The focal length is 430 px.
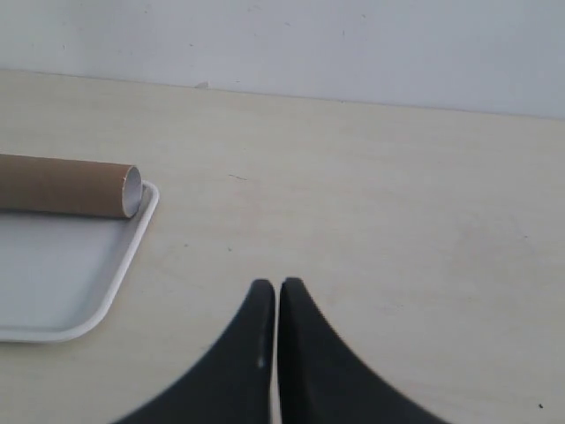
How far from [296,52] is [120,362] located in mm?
479

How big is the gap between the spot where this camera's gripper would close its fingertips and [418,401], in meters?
0.200

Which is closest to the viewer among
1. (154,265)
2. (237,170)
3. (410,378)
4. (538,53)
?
(410,378)

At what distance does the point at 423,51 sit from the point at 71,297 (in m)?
0.520

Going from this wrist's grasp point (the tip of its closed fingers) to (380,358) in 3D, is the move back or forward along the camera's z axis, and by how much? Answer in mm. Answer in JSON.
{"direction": "forward", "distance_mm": 177}

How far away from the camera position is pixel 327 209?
1.420ft

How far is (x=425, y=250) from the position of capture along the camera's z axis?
0.388 meters

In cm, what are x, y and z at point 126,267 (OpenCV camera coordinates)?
(-12.3, 5.8, 34.8)

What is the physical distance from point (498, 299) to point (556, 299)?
0.047 meters

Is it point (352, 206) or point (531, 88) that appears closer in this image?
point (352, 206)

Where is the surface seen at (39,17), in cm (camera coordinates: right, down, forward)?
(-36.0, -26.3, 65.3)

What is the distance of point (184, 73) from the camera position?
671 millimetres

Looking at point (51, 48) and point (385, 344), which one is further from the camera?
point (51, 48)

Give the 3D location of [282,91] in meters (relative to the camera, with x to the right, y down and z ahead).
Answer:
(0.001, -0.157, 0.665)

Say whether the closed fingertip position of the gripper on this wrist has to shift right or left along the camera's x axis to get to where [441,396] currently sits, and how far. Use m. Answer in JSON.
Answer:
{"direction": "right", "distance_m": 0.102}

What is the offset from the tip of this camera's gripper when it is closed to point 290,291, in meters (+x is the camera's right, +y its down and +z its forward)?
(0.003, -0.008, -0.012)

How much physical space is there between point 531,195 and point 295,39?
36.2 cm

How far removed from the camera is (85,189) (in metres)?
0.382

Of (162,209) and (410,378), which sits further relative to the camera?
(162,209)

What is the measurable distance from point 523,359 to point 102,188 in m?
0.351

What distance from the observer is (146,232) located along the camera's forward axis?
397 mm

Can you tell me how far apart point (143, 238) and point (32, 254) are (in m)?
0.089

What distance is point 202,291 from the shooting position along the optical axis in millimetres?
341

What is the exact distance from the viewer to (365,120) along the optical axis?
60.4 cm

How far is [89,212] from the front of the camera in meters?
0.395

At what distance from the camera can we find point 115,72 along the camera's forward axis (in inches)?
27.08

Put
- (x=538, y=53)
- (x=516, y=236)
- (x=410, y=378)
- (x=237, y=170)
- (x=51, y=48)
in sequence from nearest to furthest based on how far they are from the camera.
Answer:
(x=410, y=378) < (x=516, y=236) < (x=237, y=170) < (x=538, y=53) < (x=51, y=48)
